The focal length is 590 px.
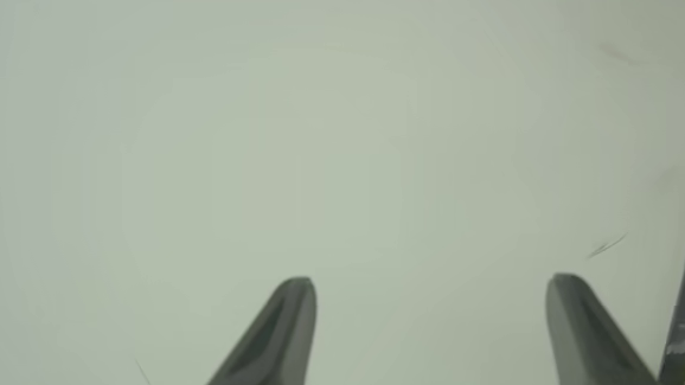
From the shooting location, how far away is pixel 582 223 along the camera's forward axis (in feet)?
2.468

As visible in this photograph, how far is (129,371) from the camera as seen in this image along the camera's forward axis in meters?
0.864

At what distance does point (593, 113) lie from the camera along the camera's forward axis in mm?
683

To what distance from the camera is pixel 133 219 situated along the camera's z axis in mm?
742

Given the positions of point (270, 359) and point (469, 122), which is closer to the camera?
point (270, 359)

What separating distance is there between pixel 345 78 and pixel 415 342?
1.319ft

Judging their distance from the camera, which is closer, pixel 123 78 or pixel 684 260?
pixel 123 78

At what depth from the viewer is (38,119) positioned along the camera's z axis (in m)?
0.678

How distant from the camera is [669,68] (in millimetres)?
660

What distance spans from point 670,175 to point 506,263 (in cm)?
23.4

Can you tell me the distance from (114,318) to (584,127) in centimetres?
65.8

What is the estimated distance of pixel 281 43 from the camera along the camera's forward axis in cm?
64.4

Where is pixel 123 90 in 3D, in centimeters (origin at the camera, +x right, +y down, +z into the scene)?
(-22.8, -10.5, 66.4)

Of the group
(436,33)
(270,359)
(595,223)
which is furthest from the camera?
(595,223)

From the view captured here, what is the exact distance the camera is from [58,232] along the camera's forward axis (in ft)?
2.457

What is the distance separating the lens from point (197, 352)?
0.849 meters

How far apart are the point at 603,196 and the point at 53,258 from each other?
70.2 cm

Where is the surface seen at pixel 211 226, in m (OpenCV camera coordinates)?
(-0.160, 0.044, 0.749)

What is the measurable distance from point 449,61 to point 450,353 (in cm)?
43.5

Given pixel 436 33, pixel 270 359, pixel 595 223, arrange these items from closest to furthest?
1. pixel 270 359
2. pixel 436 33
3. pixel 595 223

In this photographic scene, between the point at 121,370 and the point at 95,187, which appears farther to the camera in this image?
the point at 121,370

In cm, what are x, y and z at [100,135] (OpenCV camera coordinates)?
(-26.4, -6.0, 68.8)
